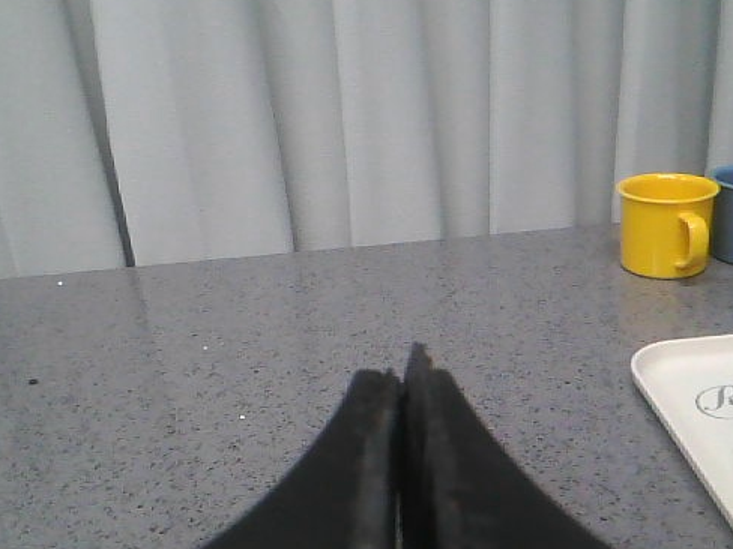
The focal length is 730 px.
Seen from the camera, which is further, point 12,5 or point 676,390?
point 12,5

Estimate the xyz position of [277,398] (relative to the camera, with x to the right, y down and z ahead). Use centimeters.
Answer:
(-5.6, 7.8, 47.0)

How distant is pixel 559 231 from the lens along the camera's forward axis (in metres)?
0.71

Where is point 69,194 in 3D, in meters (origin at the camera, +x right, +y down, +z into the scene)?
(-0.268, -0.073, 0.685)

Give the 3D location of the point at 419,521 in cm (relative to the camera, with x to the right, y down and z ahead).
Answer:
(0.7, 3.0, 9.0)

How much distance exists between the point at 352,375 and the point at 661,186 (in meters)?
0.32

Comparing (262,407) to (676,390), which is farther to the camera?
(262,407)

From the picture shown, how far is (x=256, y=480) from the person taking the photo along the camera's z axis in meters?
0.40

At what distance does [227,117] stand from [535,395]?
0.38 m

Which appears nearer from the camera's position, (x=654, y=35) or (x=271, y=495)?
(x=271, y=495)

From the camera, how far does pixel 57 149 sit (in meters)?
0.67

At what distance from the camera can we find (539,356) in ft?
1.60

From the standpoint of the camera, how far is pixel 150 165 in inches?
26.59

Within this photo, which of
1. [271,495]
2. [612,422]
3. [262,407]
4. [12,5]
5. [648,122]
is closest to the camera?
[271,495]

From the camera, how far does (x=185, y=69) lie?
645 mm

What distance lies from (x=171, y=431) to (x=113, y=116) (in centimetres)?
33.0

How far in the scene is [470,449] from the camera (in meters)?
0.09

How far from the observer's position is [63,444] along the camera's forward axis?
1.468 ft

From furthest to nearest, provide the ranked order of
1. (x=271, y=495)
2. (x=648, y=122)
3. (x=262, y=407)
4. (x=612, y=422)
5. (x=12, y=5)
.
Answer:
1. (x=648, y=122)
2. (x=12, y=5)
3. (x=262, y=407)
4. (x=612, y=422)
5. (x=271, y=495)

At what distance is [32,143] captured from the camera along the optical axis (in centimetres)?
66.5

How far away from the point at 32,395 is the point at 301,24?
370mm

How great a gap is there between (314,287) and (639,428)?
0.31 metres

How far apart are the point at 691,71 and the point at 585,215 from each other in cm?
16.5
